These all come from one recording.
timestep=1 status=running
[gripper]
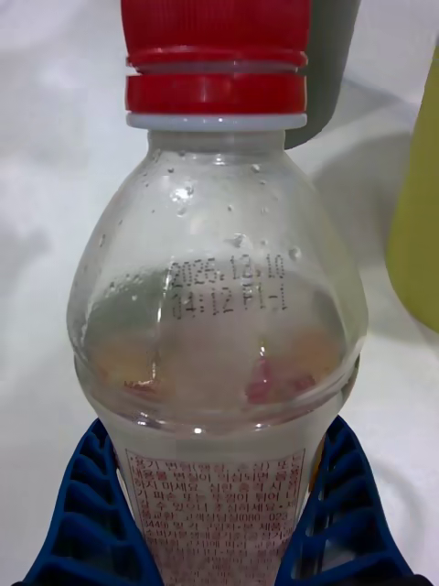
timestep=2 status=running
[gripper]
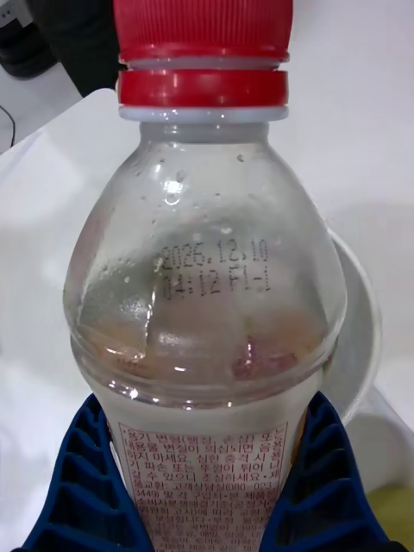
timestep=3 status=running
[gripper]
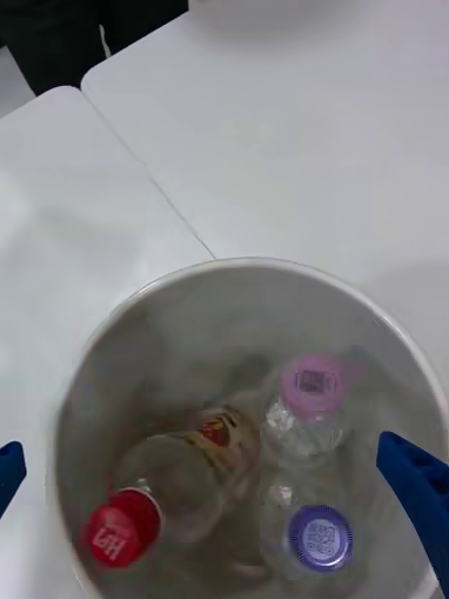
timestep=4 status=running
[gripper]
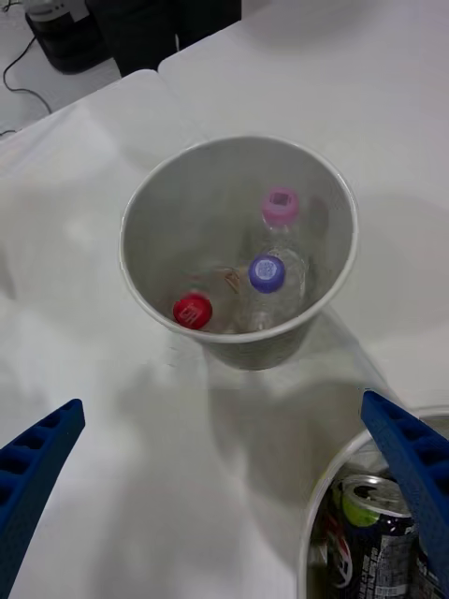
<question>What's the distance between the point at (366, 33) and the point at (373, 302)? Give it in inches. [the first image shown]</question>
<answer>About 14.1 inches</answer>
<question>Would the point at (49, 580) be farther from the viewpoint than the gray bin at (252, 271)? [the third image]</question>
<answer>Yes</answer>
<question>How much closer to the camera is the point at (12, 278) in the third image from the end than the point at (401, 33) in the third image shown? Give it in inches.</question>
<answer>3.6 inches</answer>
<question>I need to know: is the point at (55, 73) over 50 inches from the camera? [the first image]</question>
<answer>No</answer>
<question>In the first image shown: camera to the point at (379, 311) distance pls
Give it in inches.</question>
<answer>About 12.6 inches</answer>
